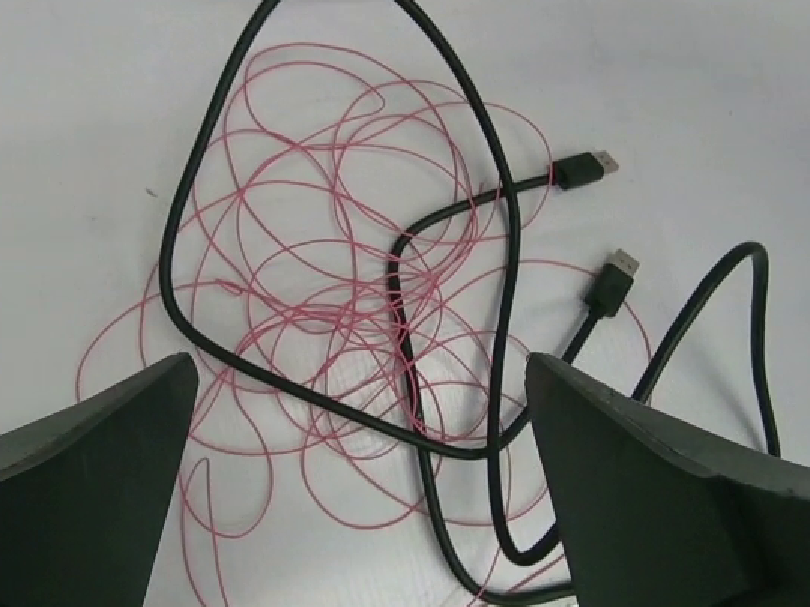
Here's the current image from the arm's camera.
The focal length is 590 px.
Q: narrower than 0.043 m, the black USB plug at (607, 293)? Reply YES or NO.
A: YES.
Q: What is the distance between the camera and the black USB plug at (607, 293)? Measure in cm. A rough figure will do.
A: 34 cm from the camera.
